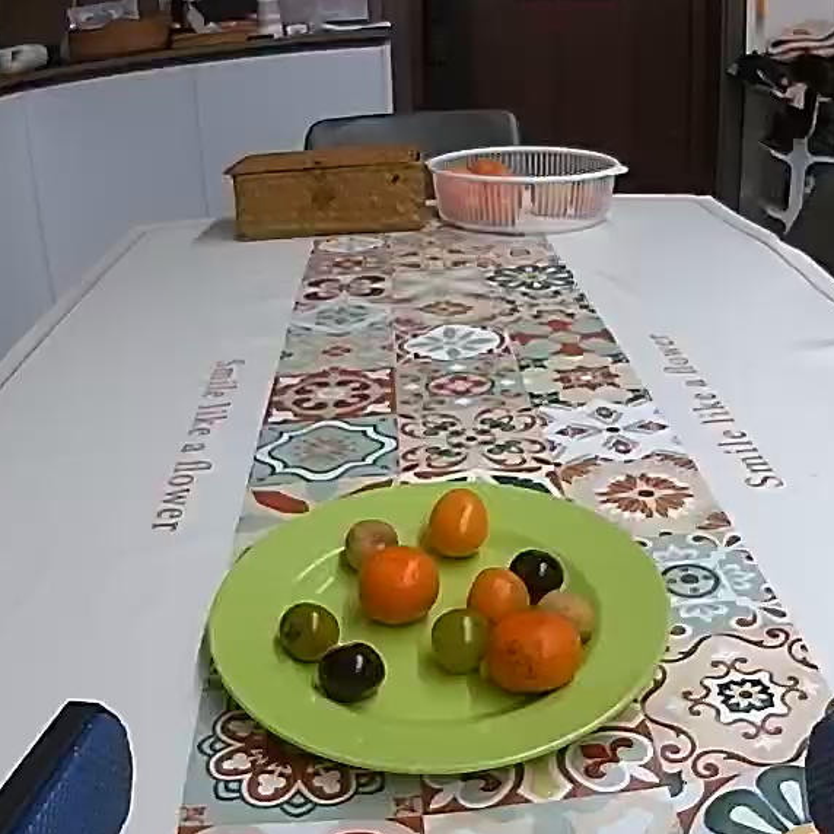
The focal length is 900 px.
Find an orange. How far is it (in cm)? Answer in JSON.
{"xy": [531, 655], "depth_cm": 36.9}
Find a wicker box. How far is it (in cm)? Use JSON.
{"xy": [352, 187], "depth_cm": 111.2}
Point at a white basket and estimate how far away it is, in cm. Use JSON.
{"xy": [531, 187], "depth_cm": 107.4}
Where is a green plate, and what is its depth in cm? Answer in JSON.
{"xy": [433, 721], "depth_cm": 37.1}
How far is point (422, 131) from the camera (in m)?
1.389
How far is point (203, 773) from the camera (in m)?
0.352
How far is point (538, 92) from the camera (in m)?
2.405
